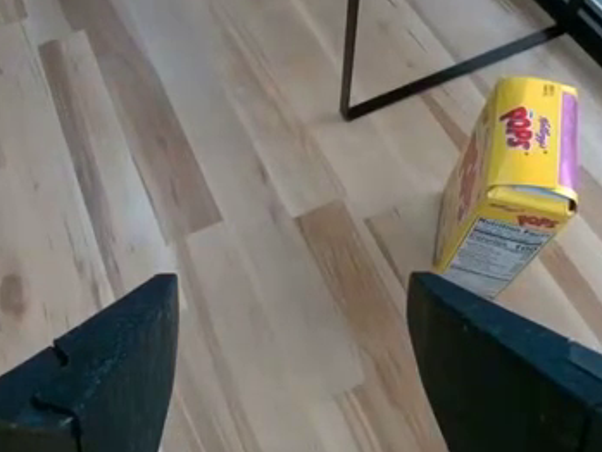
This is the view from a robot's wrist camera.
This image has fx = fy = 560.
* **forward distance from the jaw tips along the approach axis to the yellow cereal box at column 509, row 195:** 144 mm.
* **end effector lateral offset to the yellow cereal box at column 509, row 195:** Right 109 mm.
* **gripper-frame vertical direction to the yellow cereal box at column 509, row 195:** Down.
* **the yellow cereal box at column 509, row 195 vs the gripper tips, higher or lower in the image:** Higher.
